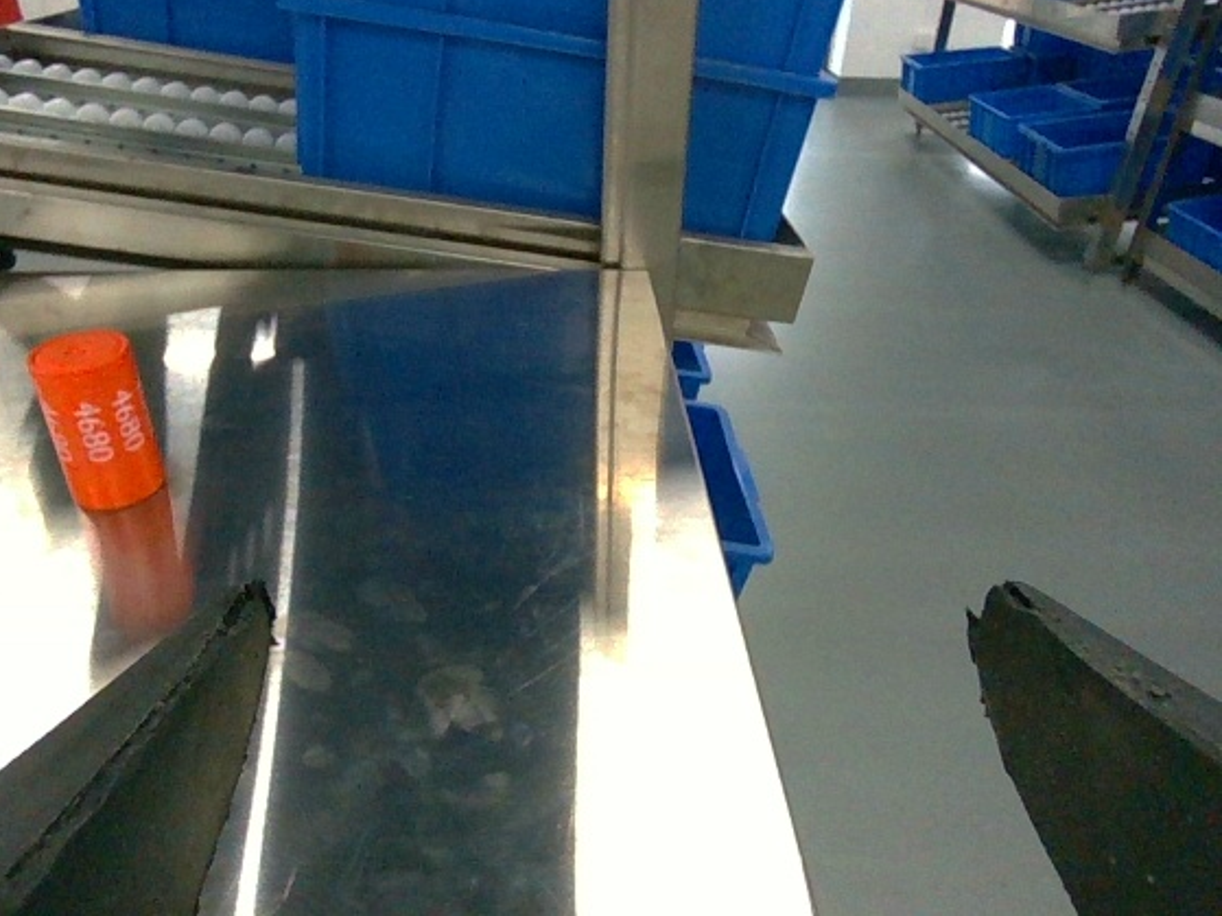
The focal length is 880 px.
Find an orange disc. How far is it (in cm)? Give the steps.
Pixel: (81, 370)
Edges: (72, 335), (126, 503)
Span in pixels = sqrt((126 - 72)^2 + (503 - 335)^2) = 176 px
Actual span ≈ 9.0 cm
Distance from the camera = focal length * actual span / span in pixels = 880 * 9.0 / 176 = 45.0 cm
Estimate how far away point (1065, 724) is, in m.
0.084
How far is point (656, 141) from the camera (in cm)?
68.7
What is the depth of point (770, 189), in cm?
79.5
